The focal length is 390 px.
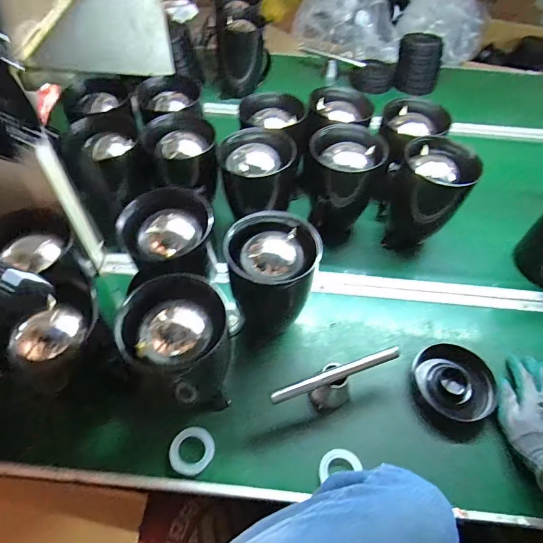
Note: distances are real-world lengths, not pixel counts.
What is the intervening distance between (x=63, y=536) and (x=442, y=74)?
1821mm

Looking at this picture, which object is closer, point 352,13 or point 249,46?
point 249,46

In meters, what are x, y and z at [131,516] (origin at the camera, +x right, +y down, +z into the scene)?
(-0.192, 0.337, 0.538)

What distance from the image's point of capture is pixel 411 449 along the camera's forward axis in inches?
22.26

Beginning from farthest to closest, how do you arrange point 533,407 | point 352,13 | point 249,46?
point 352,13, point 249,46, point 533,407

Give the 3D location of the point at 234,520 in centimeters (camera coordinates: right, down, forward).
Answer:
(-5.4, 36.7, 57.7)

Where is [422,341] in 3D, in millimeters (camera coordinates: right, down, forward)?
(257, 119, 667)

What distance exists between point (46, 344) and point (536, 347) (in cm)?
73.5

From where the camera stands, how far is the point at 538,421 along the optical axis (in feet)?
1.77

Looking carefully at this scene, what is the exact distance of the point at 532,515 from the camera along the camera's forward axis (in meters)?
0.50

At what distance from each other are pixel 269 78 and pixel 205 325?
3.662ft

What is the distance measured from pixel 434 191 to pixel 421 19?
4.603 feet

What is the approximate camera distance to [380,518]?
0.39 m

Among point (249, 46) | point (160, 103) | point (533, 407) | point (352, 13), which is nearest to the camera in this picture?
point (533, 407)

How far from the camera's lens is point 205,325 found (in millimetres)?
491

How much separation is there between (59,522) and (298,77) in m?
1.28

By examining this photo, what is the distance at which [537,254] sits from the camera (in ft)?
2.78

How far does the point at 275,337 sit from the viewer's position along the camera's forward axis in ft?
2.11

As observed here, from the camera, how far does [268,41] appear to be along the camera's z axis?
74.99 inches

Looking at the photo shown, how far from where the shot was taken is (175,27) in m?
1.06

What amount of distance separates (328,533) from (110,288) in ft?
1.79

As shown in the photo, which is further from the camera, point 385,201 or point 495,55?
point 495,55

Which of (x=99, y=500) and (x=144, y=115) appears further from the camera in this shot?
(x=144, y=115)
